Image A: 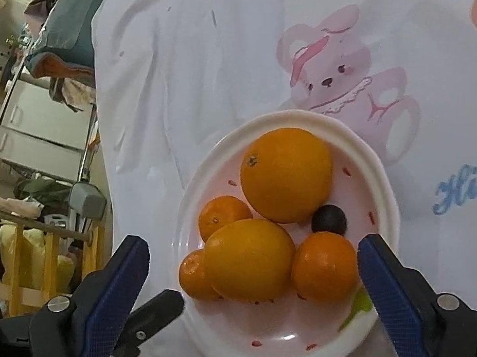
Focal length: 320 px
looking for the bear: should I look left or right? right
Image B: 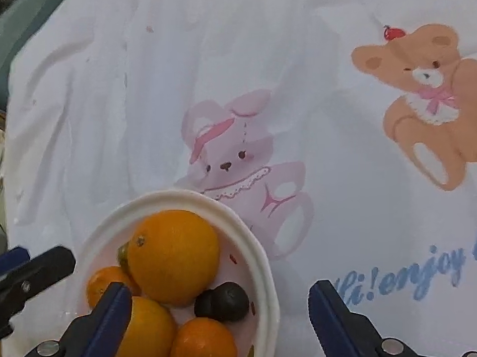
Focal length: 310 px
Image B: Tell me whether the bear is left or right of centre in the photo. right
